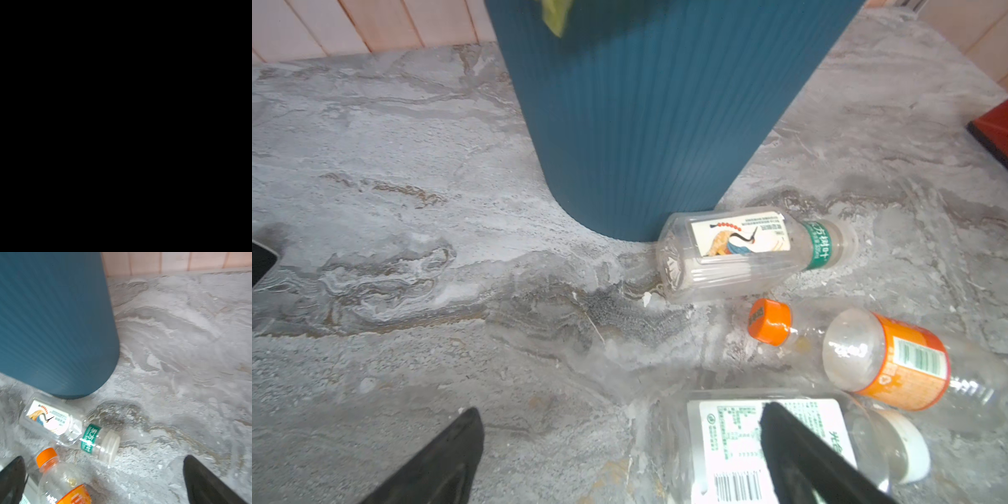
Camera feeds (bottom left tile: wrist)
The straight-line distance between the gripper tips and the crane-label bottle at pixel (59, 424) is 160 millimeters.
